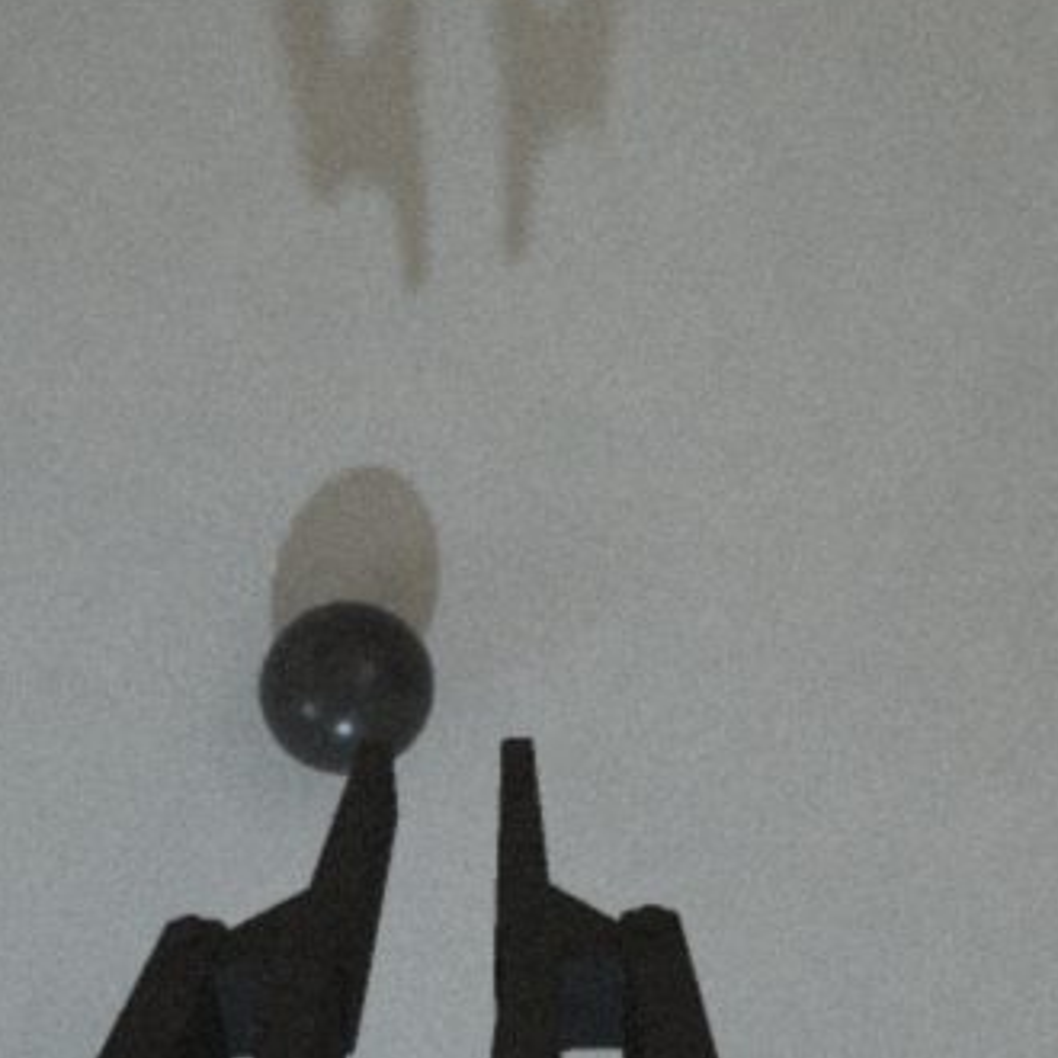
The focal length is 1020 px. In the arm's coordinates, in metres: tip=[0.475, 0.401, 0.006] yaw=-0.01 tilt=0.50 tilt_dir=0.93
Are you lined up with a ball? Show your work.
Ball: pixel (344, 684)
Going straight down, the gripper lands at: (384, 722)
Offset right in the image ~ -0.008 m
Offset up in the image ~ 0.010 m
Image right, in the arm's axes = (cos(yaw), sin(yaw)) = (cos(-0.01), sin(-0.01)) = (1.000, -0.010)
Image up, in the arm's axes = (-sin(yaw), cos(yaw)) = (0.010, 1.000)
Move = offset right * image right + offset up * image up = -0.008 * (1.000, -0.010) + 0.010 * (0.010, 1.000) = (-0.008, 0.010) m
New position = tip + move = (0.475, 0.401) + (-0.008, 0.010) = (0.467, 0.411) m
Length of the move = sqrt((-0.008)**2 + 0.010**2) = 0.013 m
Lined up (within 0.02 m)? 0.013 < 0.02, so yes
